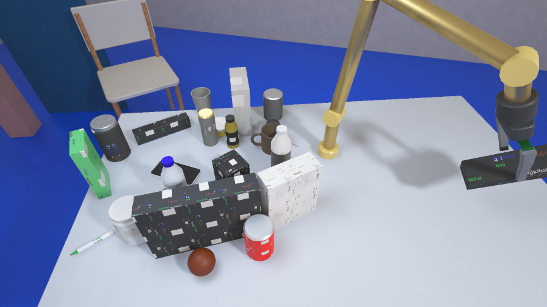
In this image, the depth of the bottle at pixel (x=280, y=146) is roughly 861mm.
From the viewpoint of this photo, the cup at pixel (x=202, y=100) is 1125mm away.
Checking the surface at (x=141, y=142) against the ball at pixel (x=201, y=262), the farther from the camera turns out to be the surface at (x=141, y=142).
The range from the camera to the box at pixel (x=161, y=128) is 1075mm.
Of the surface at (x=293, y=218) and the surface at (x=248, y=106), the shallower in depth is the surface at (x=293, y=218).
Judging by eye, the surface at (x=424, y=267) is 754mm from the camera.
In camera coordinates, the surface at (x=102, y=268) has a depth of 746mm.
